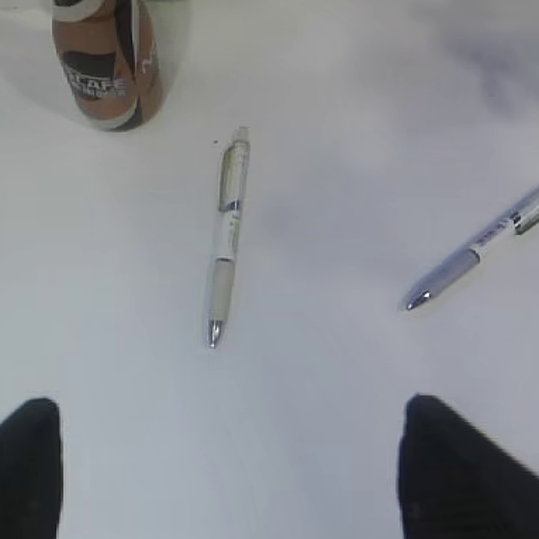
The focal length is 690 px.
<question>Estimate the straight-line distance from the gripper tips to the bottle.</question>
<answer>30 cm</answer>
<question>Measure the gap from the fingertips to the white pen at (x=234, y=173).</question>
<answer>33 cm</answer>
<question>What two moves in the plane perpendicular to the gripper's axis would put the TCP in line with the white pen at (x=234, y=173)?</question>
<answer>right 1 cm, then down 3 cm</answer>
